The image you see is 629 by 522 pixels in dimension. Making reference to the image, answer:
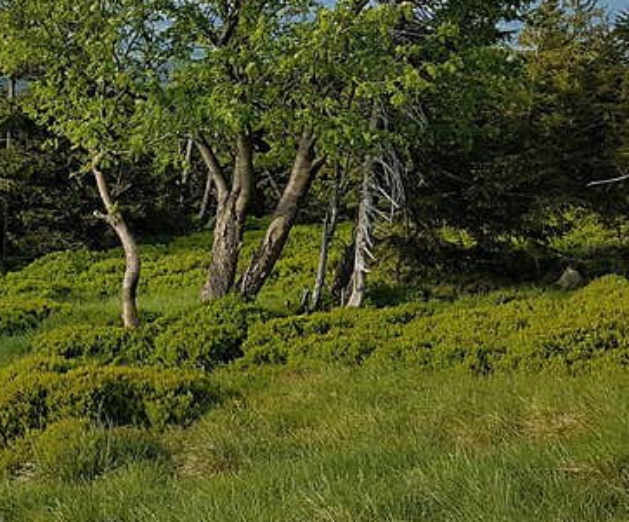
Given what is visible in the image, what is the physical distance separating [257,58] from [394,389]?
25.4 ft

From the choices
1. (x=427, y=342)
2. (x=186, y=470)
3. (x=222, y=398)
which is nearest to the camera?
(x=186, y=470)

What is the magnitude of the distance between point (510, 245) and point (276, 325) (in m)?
9.03

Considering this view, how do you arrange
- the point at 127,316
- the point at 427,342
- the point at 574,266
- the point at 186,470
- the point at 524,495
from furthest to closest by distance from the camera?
the point at 574,266, the point at 127,316, the point at 427,342, the point at 186,470, the point at 524,495

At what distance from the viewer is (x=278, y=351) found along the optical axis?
13664 millimetres

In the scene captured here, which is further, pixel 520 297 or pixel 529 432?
pixel 520 297

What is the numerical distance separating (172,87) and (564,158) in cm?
979

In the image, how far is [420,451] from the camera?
7.74m

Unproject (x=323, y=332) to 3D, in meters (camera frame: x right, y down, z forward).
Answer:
(0.09, 1.12, 14.19)

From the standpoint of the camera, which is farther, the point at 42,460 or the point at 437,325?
the point at 437,325

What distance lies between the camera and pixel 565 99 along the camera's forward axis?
2168 centimetres

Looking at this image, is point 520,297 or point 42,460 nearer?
point 42,460

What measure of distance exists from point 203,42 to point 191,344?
618 centimetres

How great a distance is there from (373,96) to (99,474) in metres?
9.29

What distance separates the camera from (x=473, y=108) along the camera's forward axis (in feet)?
58.7

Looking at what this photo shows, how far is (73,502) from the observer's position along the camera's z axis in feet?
22.1

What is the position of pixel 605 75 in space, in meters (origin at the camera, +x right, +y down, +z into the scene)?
(6.67, -4.38, 21.58)

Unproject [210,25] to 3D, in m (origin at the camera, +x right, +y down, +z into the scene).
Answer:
(-2.09, -4.72, 17.12)

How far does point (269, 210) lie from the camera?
37.9 m

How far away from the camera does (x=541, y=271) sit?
23092 mm

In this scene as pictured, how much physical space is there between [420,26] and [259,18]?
3483 millimetres

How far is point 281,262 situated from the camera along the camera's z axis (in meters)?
28.2

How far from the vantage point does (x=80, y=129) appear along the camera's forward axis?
55.2 ft
